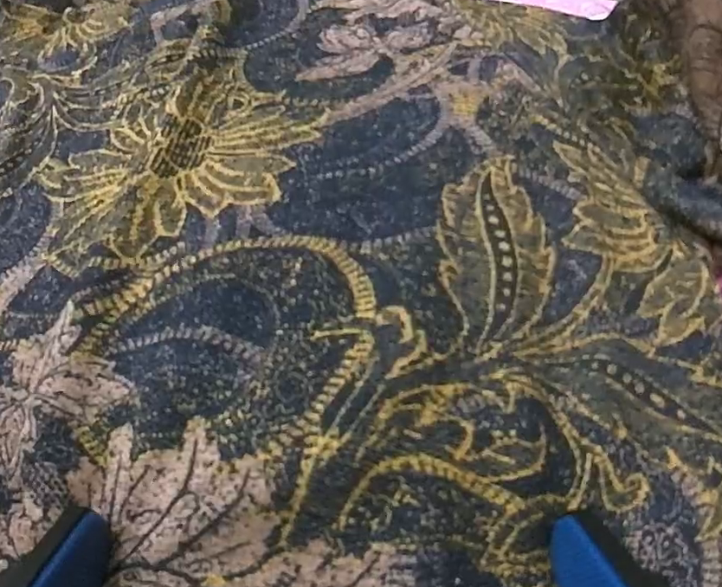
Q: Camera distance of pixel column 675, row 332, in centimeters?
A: 12.9cm
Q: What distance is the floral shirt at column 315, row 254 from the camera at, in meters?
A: 0.144m
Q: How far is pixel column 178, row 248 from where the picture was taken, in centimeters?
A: 14.8cm
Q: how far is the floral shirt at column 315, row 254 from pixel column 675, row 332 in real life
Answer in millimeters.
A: 103mm
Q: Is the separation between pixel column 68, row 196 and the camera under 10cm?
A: no
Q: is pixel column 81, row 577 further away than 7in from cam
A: no
